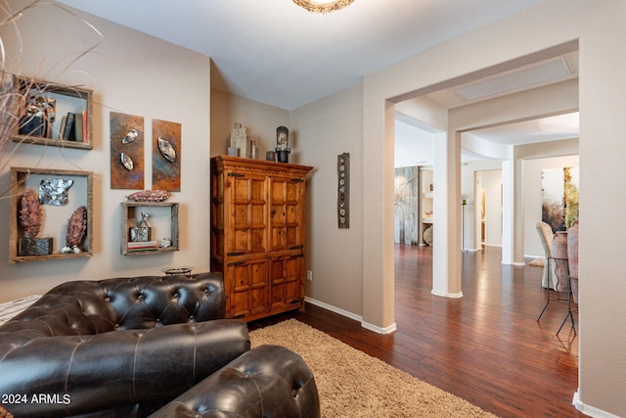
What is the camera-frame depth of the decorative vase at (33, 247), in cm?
200.0
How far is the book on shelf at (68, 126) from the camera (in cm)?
211.9
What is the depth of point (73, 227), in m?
2.170
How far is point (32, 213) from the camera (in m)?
2.002
